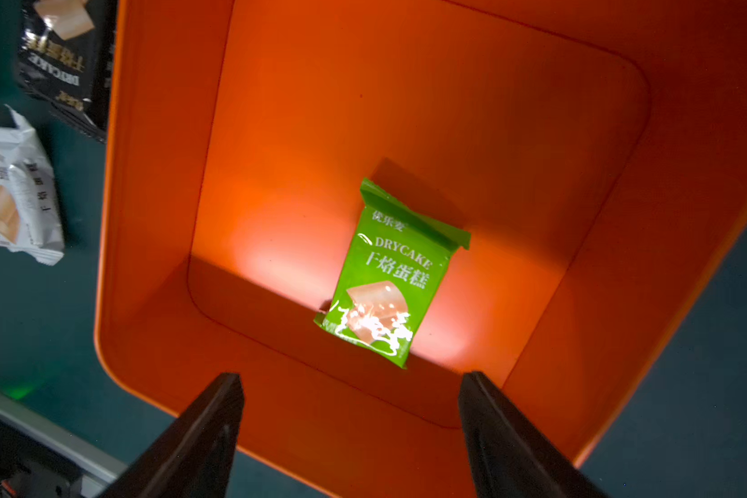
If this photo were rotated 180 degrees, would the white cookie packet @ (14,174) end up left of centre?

no

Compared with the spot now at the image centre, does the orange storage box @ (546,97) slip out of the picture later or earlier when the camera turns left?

earlier

